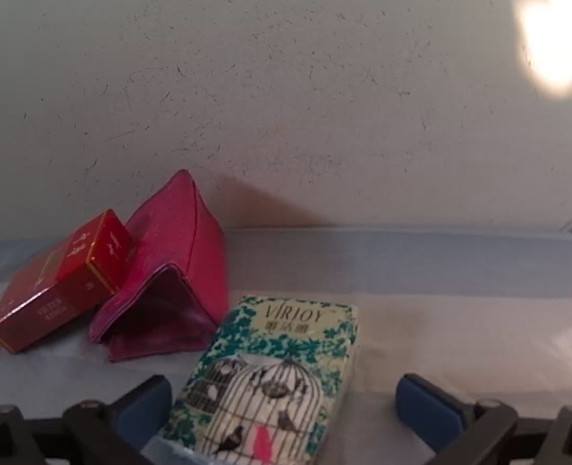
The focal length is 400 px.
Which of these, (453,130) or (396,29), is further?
(453,130)

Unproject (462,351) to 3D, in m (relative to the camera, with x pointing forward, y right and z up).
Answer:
(0.157, 0.078, -0.051)

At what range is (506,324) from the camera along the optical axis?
0.545ft

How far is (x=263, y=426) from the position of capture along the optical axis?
115 millimetres

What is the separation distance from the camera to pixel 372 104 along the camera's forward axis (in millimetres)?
210

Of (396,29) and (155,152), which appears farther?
(155,152)

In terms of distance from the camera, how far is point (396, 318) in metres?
0.179

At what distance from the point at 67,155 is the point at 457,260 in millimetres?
263

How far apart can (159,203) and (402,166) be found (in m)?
0.143

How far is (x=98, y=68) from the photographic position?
209 millimetres

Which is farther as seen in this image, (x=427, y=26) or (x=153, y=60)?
(x=153, y=60)

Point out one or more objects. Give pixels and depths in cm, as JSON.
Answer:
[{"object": "magenta pouch", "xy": [173, 275], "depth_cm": 15.8}, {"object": "tissue pack", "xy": [274, 376], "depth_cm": 13.1}, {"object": "white wall", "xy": [280, 83], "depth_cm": 20.9}, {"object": "red cigarette box", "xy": [61, 280], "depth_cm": 16.6}]

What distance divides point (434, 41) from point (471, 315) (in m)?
0.143

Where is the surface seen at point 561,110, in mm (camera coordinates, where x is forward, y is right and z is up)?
(188, 163, 80)

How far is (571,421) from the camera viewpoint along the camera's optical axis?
66mm

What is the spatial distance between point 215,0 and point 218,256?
14.0 cm

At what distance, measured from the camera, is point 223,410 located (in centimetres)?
12.1

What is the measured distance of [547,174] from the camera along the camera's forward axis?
8.39 inches
